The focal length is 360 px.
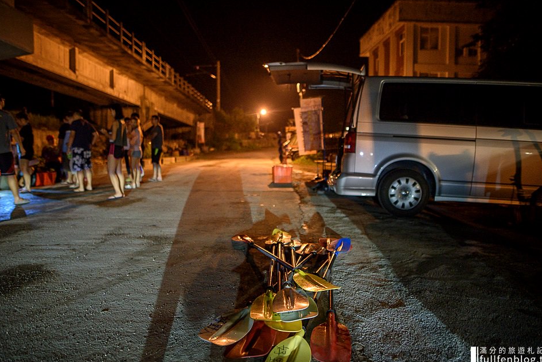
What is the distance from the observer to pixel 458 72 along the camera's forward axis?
779 inches

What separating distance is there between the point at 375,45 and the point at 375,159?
19.9m

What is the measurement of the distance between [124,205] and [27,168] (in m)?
2.99

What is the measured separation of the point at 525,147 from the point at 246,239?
4532 millimetres

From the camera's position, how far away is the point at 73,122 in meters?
7.79

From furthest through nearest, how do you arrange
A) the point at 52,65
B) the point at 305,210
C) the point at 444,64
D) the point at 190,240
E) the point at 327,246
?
the point at 444,64, the point at 52,65, the point at 305,210, the point at 190,240, the point at 327,246

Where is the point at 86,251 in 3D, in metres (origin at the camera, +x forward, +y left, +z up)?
(4.08, 2.10, -0.80)

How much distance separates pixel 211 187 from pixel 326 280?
6.47 metres

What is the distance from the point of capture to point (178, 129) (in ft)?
137

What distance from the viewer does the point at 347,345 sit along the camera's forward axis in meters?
2.29

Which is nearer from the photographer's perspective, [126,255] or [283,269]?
[283,269]

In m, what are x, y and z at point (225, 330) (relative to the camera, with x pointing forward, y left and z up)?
(2.40, 0.30, -1.00)

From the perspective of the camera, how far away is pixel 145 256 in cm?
394

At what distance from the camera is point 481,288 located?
318cm

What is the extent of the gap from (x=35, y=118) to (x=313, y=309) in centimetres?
1604

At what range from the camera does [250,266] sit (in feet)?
12.1

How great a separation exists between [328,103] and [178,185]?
5053mm

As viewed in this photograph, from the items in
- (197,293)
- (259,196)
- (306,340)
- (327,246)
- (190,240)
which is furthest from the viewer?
(259,196)

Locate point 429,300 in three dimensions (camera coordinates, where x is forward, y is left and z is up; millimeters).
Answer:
(2951, -1316, -987)

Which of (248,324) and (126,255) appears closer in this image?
(248,324)

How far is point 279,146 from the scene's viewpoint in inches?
723

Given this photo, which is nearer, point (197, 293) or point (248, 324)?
point (248, 324)

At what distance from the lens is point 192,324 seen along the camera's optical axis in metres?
2.55
